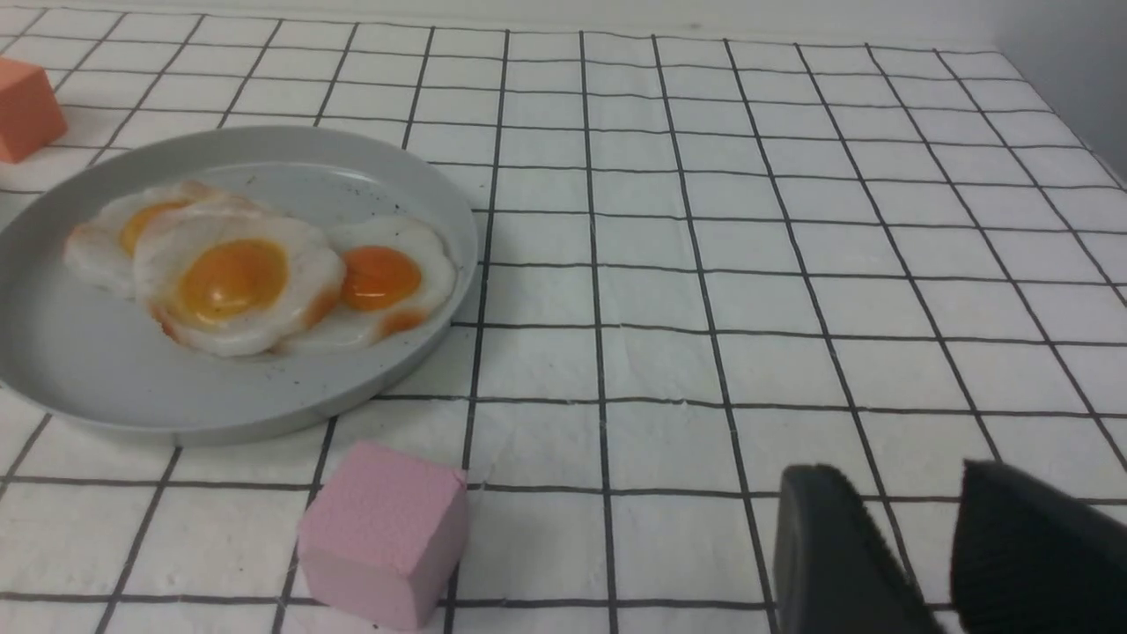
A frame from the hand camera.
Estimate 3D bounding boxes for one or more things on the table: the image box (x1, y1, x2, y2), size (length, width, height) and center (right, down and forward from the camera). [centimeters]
pink cube: [298, 441, 468, 630]; [3.7, 3.7, 3.4]; [-4.9, 6.5, 22.9] cm

